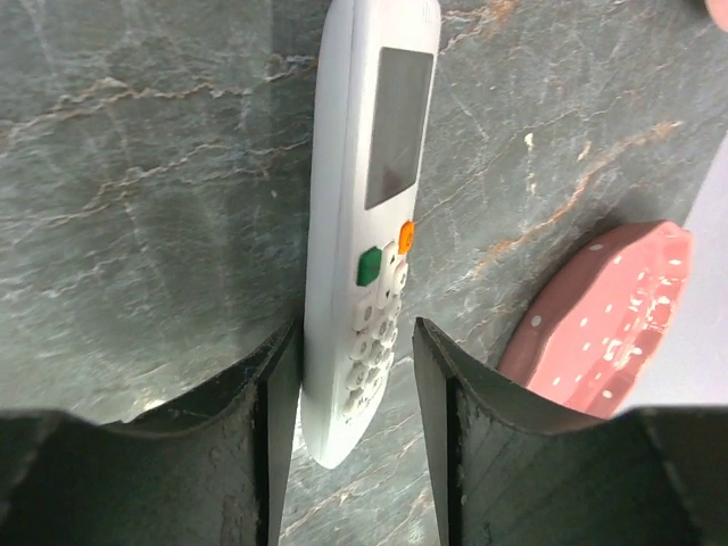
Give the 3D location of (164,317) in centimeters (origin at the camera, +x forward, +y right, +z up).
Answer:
(12.3, -5.5, -1.2)

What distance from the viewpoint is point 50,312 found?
0.105m

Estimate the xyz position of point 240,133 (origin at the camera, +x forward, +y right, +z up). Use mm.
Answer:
(114, -31, 36)

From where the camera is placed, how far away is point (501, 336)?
242mm

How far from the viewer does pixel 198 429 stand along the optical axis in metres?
0.061

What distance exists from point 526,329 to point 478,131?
0.393 ft

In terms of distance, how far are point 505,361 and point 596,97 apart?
140 mm

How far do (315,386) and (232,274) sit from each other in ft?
0.140

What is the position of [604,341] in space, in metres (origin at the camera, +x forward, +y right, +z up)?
(0.317, 0.174, -0.049)

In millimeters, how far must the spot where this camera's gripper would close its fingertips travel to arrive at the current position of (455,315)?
74

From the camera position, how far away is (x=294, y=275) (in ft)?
0.470

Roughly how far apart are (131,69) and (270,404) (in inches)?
3.09

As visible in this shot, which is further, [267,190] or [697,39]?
[697,39]

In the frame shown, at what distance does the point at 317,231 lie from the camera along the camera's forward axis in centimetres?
11.7

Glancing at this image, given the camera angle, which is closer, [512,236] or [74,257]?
[74,257]

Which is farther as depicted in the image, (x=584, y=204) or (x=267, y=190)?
(x=584, y=204)

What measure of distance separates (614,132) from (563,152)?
43 mm

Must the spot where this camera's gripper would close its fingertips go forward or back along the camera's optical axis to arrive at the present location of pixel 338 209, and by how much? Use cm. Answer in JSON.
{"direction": "back", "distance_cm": 3.9}

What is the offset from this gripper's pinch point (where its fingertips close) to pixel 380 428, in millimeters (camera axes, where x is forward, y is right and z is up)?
(62, 11, -55)

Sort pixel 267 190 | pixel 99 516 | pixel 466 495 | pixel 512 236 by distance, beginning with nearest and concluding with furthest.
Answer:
pixel 99 516, pixel 466 495, pixel 267 190, pixel 512 236

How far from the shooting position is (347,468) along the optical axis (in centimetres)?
20.8

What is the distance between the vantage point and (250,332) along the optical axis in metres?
0.143

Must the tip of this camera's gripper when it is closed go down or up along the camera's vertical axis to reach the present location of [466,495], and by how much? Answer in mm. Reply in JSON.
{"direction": "down", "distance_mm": 23}

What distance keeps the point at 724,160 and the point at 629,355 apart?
164 mm

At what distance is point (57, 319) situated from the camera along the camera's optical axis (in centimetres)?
10.7

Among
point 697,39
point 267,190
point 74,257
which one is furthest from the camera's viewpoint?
point 697,39

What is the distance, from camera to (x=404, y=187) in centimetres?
12.6
